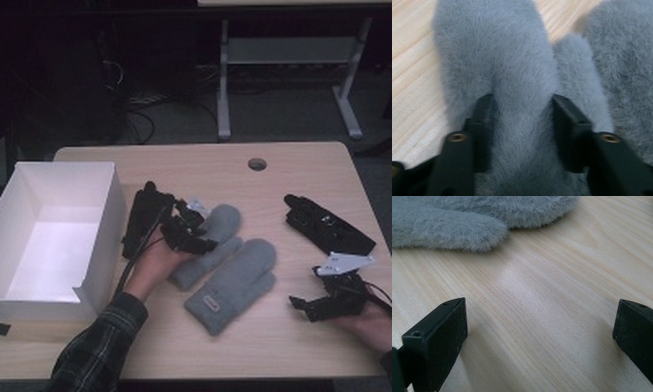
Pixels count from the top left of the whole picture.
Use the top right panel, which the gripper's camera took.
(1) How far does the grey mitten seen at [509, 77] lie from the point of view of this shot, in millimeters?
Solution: 98 millimetres.
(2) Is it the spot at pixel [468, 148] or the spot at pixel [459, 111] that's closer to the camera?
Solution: The spot at pixel [468, 148].
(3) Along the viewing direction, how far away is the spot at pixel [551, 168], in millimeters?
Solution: 91 millimetres.
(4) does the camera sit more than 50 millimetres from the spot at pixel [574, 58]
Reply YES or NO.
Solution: YES.
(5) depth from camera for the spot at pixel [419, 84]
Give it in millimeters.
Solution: 119 millimetres.
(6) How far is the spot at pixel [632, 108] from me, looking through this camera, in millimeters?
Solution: 97 millimetres.
